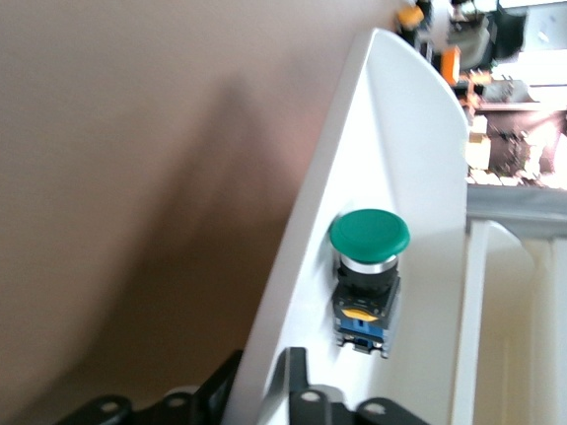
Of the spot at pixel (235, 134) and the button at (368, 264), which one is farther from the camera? the spot at pixel (235, 134)
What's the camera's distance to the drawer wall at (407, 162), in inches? It's roughly 12 inches from the lens.
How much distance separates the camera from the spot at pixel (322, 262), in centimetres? Depth: 21 centimetres.
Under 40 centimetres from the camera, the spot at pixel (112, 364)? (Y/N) Y
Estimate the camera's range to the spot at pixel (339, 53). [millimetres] Its depth is about 403 millimetres.
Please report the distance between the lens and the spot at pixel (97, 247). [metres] That's 0.16 metres.
